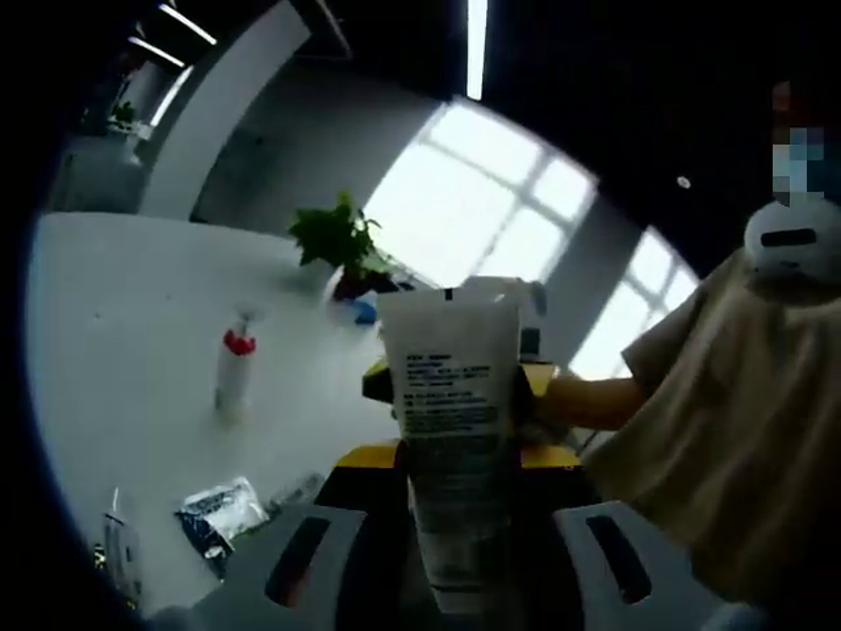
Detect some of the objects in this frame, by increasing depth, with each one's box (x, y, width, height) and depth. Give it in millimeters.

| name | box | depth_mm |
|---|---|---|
| white bottle | [214, 310, 42, 103] | 263 |
| green potted plant | [289, 192, 101, 108] | 928 |

